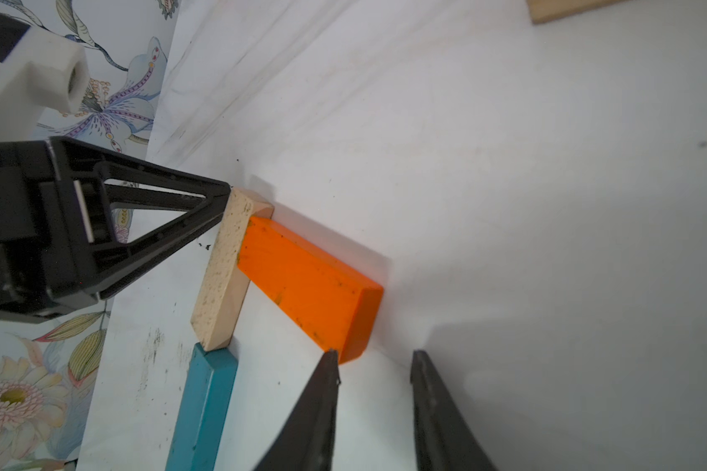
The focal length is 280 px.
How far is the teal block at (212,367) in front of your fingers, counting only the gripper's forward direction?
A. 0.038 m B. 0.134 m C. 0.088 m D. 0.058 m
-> A.
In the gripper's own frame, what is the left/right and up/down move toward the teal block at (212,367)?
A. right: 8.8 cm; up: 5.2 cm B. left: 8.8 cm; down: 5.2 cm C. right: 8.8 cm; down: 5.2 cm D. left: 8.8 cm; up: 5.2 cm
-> B.
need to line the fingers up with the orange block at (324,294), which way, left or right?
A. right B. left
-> B.
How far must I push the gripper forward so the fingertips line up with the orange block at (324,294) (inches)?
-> 0.7 in.
